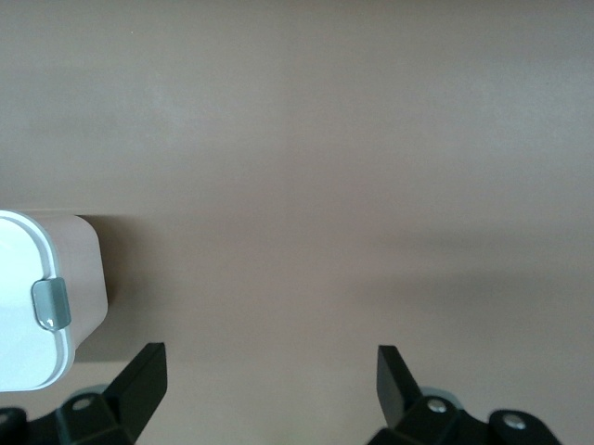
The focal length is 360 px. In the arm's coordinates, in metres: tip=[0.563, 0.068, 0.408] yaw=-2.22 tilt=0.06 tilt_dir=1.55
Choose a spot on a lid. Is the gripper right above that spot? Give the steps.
Lid: at (35, 345)
Spot straight below the gripper: (302, 222)
Offset right in the image ≈ -0.329 m
Offset up in the image ≈ -0.129 m
Image right, in the arm's axes = (cos(yaw), sin(yaw)) = (cos(-2.22), sin(-2.22)) = (-0.605, -0.797)
Image up, in the arm's axes = (-sin(yaw), cos(yaw)) = (0.797, -0.605)
Move = offset right * image right + offset up * image up = -0.329 * (-0.605, -0.797) + (-0.129) * (0.797, -0.605) = (0.096, 0.340) m
New position = tip + move = (0.563, 0.068) + (0.096, 0.340) = (0.659, 0.408) m
Length of the move = sqrt(0.096^2 + 0.340^2) = 0.353 m
Lined up (within 0.02 m)? 0.353 >= 0.02, so no
